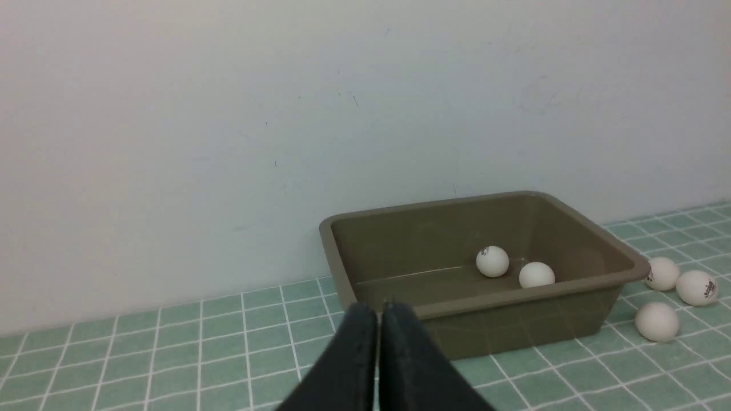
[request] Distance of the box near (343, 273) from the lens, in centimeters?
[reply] 50.4 centimetres
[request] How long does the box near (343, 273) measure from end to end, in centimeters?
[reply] 30.7 centimetres
